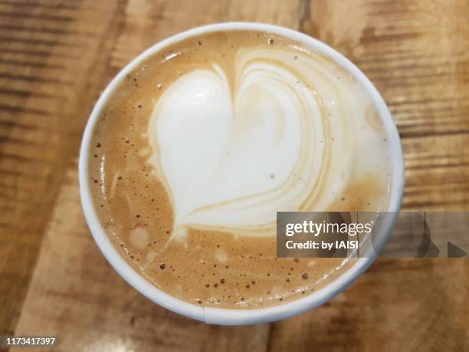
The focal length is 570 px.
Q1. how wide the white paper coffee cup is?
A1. about 3.5 in

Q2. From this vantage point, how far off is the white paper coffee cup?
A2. about 6.0 in

